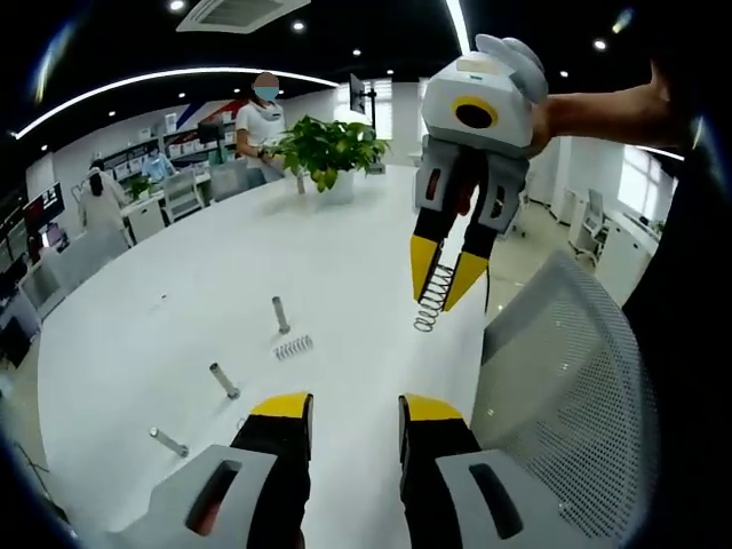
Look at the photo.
[request] Tell me the distance between the camera and the pins at <279, 315>. (Unit: centimeters) Round it. Digits only.
[reply] 32
[request] Find the depth of point <365, 468>. (Unit: centimeters) Round it. Digits only.
[reply] 18
[request] Is point <275, 462> or point <494, 291> the nearer one?
[reply] point <275, 462>
[request] what depth is point <496, 300> at
(Unit: centimeters) Round it. Digits only.
[reply] 167
[request] Depth reading at point <206, 154> in centimeters? Round it. Digits only.
[reply] 411
[request] Let me know the depth of point <187, 376>. (Unit: centimeters) Round it. Digits only.
[reply] 25
[request] From the camera, how far is point <389, 251> in centimeters? Round it. Digits only.
[reply] 53
